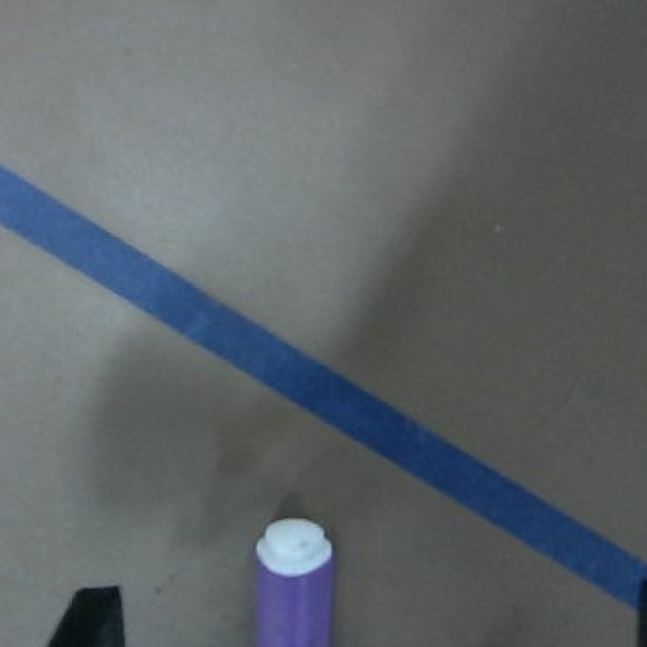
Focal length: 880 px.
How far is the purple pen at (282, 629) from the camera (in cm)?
17.8
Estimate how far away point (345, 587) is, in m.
0.19
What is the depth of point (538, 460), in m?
0.18
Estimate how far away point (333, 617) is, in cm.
18.8
